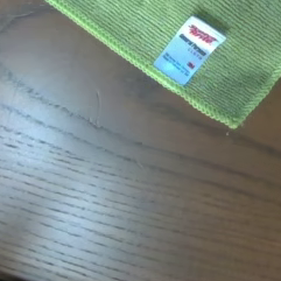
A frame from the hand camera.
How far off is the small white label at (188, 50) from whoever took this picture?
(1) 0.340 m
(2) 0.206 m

(2) 0.206 m

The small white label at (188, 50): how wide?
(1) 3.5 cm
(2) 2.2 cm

(2) 2.2 cm

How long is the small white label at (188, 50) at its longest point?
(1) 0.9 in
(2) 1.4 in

(2) 1.4 in

